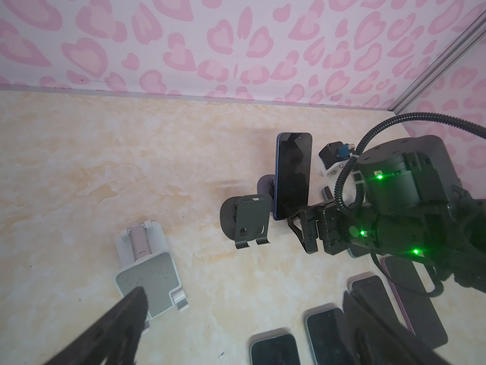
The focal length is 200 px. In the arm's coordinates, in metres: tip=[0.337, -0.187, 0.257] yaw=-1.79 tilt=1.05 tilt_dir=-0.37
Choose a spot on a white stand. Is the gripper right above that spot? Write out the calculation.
White stand: at (147, 281)
Going straight down, the gripper lands at: (200, 315)
Error right in the image ≈ -0.072 m
Error up in the image ≈ 0.032 m
Image right, in the arm's axes = (cos(yaw), sin(yaw)) = (cos(-1.79), sin(-1.79)) = (-0.217, -0.976)
Image up, in the arm's axes = (-sin(yaw), cos(yaw)) = (0.976, -0.217)
Move = error right × image right + error up × image up = -0.072 × (-0.217, -0.976) + 0.032 × (0.976, -0.217) = (0.047, 0.063) m
Goal = tip + move = (0.337, -0.187) + (0.047, 0.063) = (0.384, -0.124) m
Length of the move = √(0.047² + 0.063²) = 0.079 m
Lined up (within 0.02 m)? 0.079 ≥ 0.02, so no
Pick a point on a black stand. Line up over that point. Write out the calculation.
Black stand: at (251, 221)
Going straight down, the gripper lands at: (200, 315)
Error right in the image ≈ 0.065 m
Error up in the image ≈ 0.119 m
Image right, in the arm's axes = (cos(yaw), sin(yaw)) = (cos(-1.79), sin(-1.79)) = (-0.217, -0.976)
Image up, in the arm's axes = (-sin(yaw), cos(yaw)) = (0.976, -0.217)
Move = error right × image right + error up × image up = 0.065 × (-0.217, -0.976) + 0.119 × (0.976, -0.217) = (0.102, -0.089) m
Goal = tip + move = (0.337, -0.187) + (0.102, -0.089) = (0.439, -0.276) m
Length of the move = √(0.102² + (-0.089)²) = 0.135 m
Lined up before moving (within 0.02 m)? 0.135 ≥ 0.02, so no
